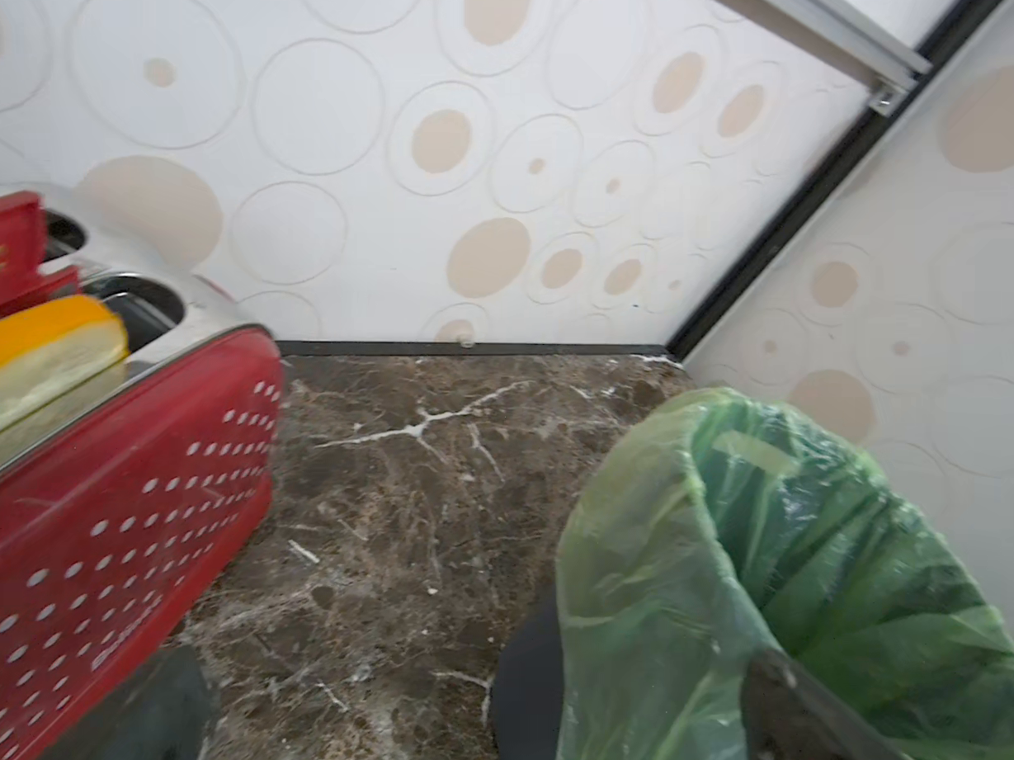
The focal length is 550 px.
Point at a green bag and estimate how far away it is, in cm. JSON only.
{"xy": [816, 564], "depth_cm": 34.8}
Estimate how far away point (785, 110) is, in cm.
64.3
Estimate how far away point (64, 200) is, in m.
0.286
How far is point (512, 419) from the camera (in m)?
0.611
